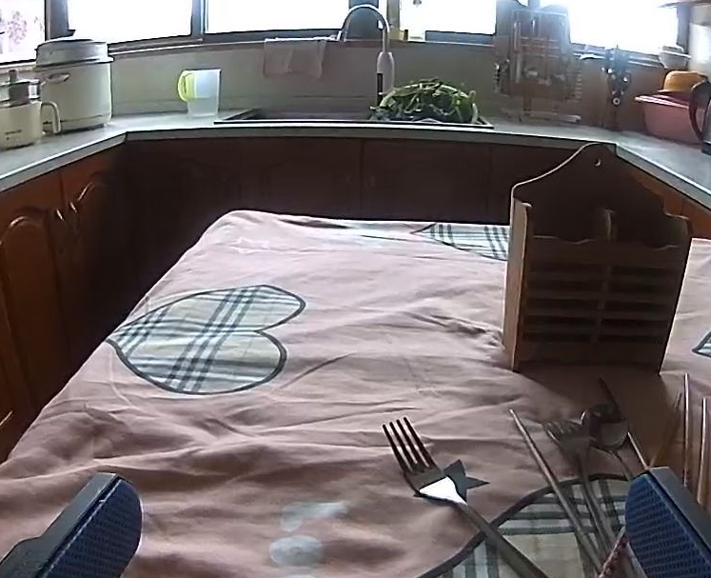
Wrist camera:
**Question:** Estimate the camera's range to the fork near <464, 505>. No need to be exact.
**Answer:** 0.3 m

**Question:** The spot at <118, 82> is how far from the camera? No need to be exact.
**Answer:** 2.1 m

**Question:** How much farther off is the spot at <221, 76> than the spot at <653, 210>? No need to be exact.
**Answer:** 1.6 m

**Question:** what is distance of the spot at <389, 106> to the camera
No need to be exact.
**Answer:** 1.8 m

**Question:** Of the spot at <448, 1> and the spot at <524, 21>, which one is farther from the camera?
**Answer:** The spot at <448, 1>

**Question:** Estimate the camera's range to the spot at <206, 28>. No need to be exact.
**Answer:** 2.2 m

